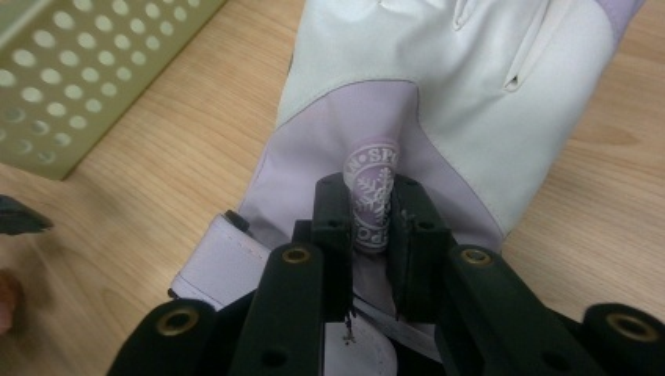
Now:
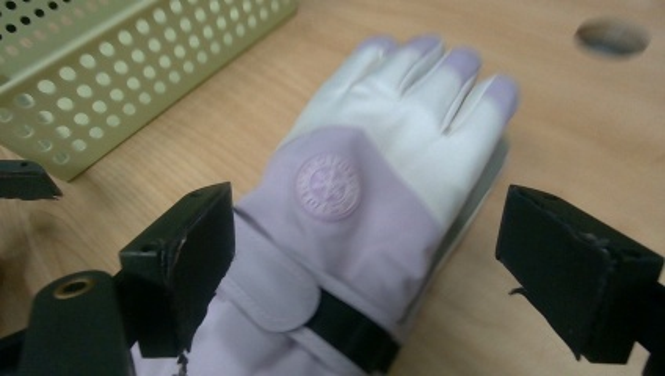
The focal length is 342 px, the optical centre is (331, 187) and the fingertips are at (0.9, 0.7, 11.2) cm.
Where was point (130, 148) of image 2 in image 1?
[120, 133]
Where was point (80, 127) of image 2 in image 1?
[58, 119]
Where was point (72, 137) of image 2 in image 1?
[52, 131]
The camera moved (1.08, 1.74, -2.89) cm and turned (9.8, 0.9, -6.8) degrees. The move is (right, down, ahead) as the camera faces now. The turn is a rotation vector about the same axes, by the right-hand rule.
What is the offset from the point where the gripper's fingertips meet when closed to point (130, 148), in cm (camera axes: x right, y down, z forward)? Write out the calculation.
Match in image 1: (120, 133)
Lens distortion: small
Corrected for the turn = (120, 133) rotated by (-9.8, -0.9, 6.8) degrees = (121, 167)
Shift in y = 167 - 148 = 19 px
Pixels from centre = 167 - 187 = -20 px
Depth = (focal length * move down - pixels from centre * move ahead) / shift = (342 * 1.74 - (-20) * (-2.89)) / 19 = (595.08 - 57.8) / 19 = 537.28 / 19 = 28.3 cm
Right of the camera: about -16.8 cm
Down from the camera: about -3.3 cm
Offset = (right, down, depth) - fingertips = (-16.8, -3.3, 28.3) - (0.9, 0.7, 11.2) = (-17.7, -4.0, 17.1) cm
Between the fingers? no
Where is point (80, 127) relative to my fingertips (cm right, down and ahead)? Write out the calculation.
Match in image 1: (58, 119)
Lens distortion: small
Corrected for the turn = (58, 119) rotated by (-9.8, -0.9, 6.8) degrees = (63, 146)
Shift in y = 146 - 127 = 19 px
Pixels from centre = 146 - 187 = -41 px
Depth = (focal length * move down - pixels from centre * move ahead) / shift = (342 * 1.74 - (-41) * (-2.89)) / 19 = (595.08 - 118.49) / 19 = 476.59 / 19 = 25.1 cm
Right of the camera: about -18.6 cm
Down from the camera: about -4.5 cm
Offset = (right, down, depth) - fingertips = (-18.6, -4.5, 25.1) - (0.9, 0.7, 11.2) = (-19.5, -5.2, 13.9) cm
Between the fingers? no
